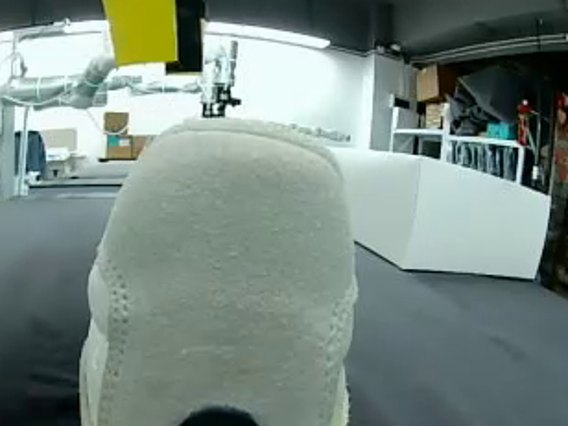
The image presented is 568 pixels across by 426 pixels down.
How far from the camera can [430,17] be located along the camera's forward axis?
4.086m

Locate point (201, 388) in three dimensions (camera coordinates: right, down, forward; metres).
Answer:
(-0.016, 0.035, 0.071)

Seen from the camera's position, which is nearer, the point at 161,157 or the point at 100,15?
the point at 161,157

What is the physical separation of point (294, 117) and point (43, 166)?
2982mm

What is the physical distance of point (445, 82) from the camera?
173.13 inches

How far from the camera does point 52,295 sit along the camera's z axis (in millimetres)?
251

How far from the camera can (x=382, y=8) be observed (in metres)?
4.798

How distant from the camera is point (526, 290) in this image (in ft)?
1.590

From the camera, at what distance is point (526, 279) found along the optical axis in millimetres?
555

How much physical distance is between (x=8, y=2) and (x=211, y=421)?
559.5 cm

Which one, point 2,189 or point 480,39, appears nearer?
point 2,189

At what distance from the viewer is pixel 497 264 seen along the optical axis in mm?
518

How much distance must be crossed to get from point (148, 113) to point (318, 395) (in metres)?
4.600

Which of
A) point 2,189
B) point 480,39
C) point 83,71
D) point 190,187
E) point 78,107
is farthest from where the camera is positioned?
point 480,39

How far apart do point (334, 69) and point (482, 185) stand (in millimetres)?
4833

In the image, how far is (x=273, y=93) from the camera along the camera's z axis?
4730 millimetres

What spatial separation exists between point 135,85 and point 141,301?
8.290 feet

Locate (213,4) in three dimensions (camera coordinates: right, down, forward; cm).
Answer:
(-70.7, -263.5, 427.9)

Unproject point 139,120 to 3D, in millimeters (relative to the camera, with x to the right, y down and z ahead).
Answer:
(-1606, -1135, 4218)

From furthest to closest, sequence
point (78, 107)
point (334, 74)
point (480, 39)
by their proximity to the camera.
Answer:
1. point (334, 74)
2. point (480, 39)
3. point (78, 107)

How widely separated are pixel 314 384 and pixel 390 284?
340 mm

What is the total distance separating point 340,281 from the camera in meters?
0.083

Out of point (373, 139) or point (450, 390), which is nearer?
point (450, 390)
